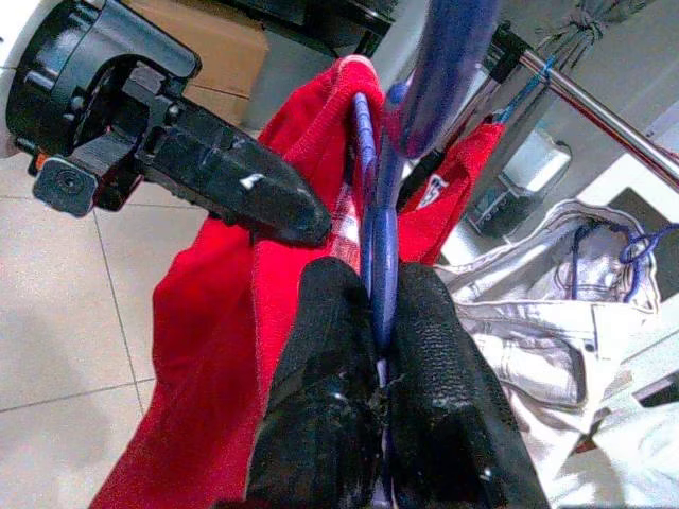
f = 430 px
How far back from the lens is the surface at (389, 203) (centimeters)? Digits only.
7.5
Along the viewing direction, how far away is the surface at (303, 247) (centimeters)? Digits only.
15.3
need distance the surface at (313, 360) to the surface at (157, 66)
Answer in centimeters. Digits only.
11.4
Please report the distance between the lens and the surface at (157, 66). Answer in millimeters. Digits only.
133
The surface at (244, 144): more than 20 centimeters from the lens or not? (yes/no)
No.
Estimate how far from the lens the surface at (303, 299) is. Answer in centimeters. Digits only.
7.5
